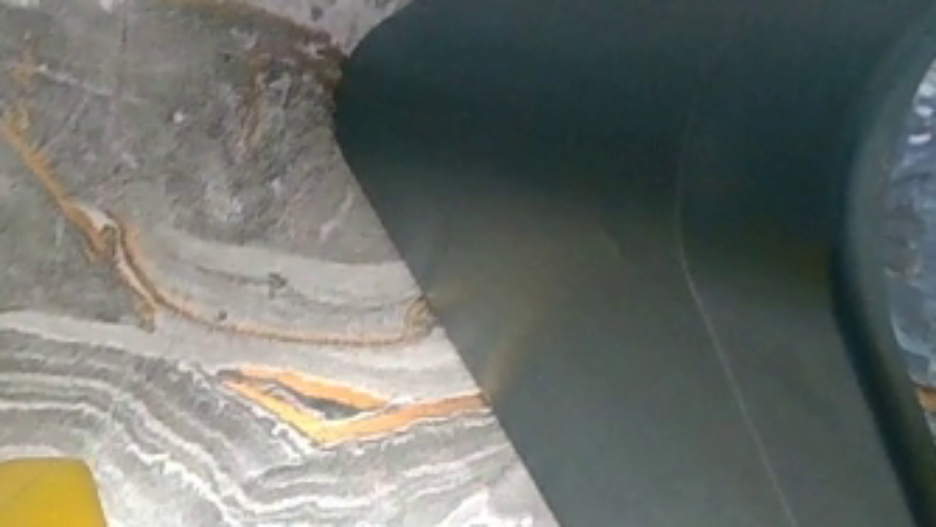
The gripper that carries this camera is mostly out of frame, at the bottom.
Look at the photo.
For a straight-on approach to the blue-and-yellow painting-print box at pixel (730,278), what lateral and vertical repositioning does the gripper need first?
a: right by 9 mm, up by 29 mm
b: right by 9 mm, down by 29 mm
a
